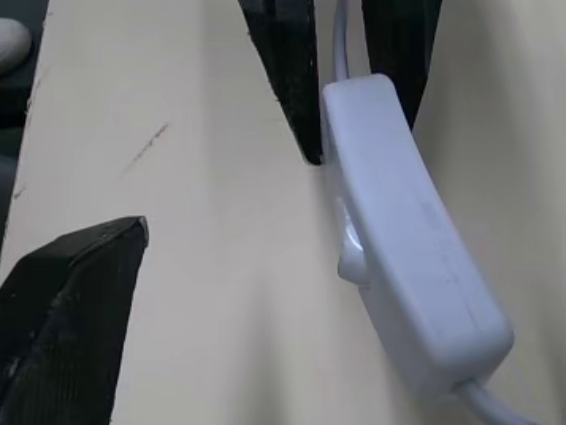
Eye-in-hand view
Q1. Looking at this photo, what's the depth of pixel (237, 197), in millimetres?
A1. ~196 mm

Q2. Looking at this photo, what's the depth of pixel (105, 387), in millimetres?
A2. ~84 mm

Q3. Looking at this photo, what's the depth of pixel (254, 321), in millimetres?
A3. ~181 mm

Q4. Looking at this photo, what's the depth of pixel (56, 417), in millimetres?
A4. ~68 mm

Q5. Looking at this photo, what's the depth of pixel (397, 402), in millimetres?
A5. ~171 mm

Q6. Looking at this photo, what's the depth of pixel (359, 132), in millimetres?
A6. ~105 mm

